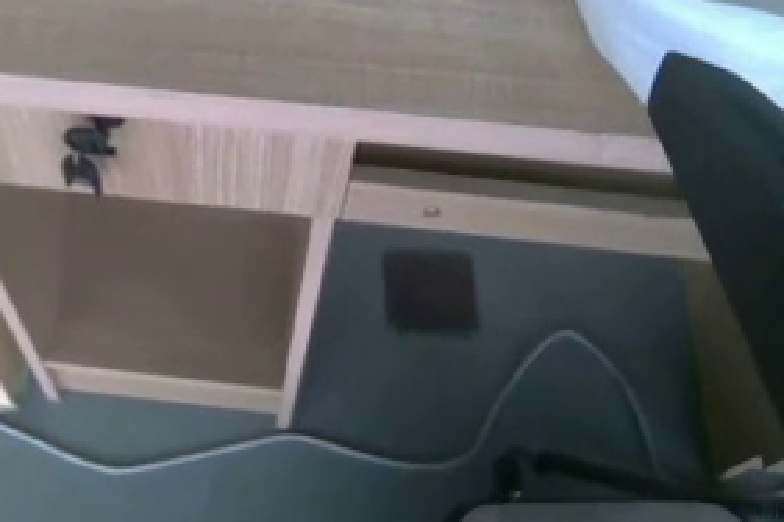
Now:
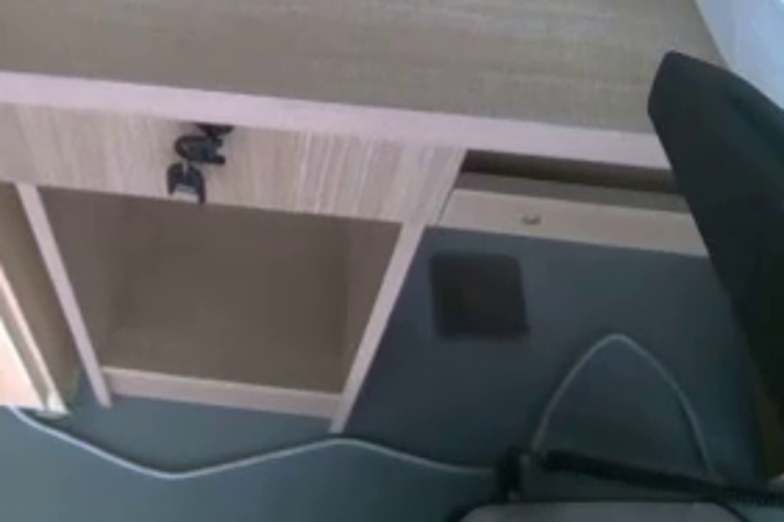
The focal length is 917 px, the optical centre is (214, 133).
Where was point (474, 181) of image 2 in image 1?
[368, 173]
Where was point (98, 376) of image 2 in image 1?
[42, 371]
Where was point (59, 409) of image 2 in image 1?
[6, 404]
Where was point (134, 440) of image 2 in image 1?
[84, 435]
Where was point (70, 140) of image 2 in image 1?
out of view
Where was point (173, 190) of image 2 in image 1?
[70, 182]
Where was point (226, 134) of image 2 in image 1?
[117, 126]
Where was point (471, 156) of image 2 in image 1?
[361, 148]
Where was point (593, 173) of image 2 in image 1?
[491, 163]
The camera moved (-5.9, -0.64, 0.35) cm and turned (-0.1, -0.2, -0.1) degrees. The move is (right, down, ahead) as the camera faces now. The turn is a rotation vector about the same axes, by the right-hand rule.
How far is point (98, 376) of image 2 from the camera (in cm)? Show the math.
Match in image 1: (42, 371)
Lens distortion: small
Corrected for the turn = (42, 371) rotated by (0.1, 0.2, 0.1) degrees = (45, 369)
Disparity in x = 45 − 98 = -53 px
Pixels from centre = 45 − 214 = -169 px
Depth = (focal length × move right − pixels from centre × move ahead) / disparity = (917 × (-5.9) − (-169) × 0.35) / (-53) = (-5410.3 − (-59.15)) / (-53) = -5351.15 / (-53) = 101.0 cm
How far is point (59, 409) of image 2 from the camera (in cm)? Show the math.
Match in image 1: (6, 404)
Lens distortion: small
Corrected for the turn = (6, 404) rotated by (0.1, 0.2, 0.1) degrees = (9, 402)
Disparity in x = 9 − 59 = -50 px
Pixels from centre = 9 − 214 = -205 px
Depth = (focal length × move right − pixels from centre × move ahead) / disparity = (917 × (-5.9) − (-205) × 0.35) / (-50) = (-5410.3 − (-71.75)) / (-50) = -5338.55 / (-50) = 106.8 cm
